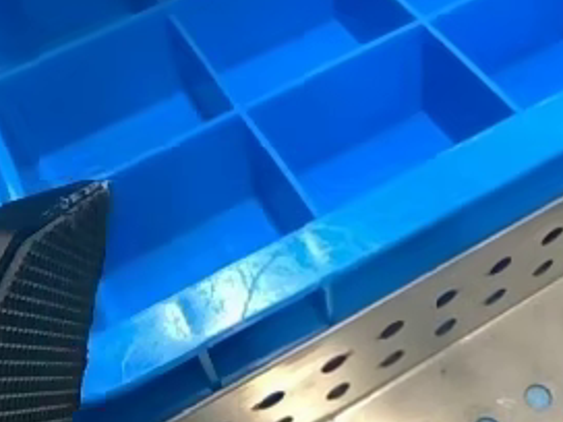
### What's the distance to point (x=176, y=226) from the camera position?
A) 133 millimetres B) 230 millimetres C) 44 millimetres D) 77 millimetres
B

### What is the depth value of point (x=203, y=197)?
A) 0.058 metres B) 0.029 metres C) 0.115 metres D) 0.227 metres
D

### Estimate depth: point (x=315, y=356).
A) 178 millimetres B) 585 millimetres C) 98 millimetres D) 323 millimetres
A

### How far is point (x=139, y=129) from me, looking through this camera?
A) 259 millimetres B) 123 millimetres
A

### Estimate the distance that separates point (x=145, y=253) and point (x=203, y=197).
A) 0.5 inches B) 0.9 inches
B

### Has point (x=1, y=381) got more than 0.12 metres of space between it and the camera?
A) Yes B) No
B

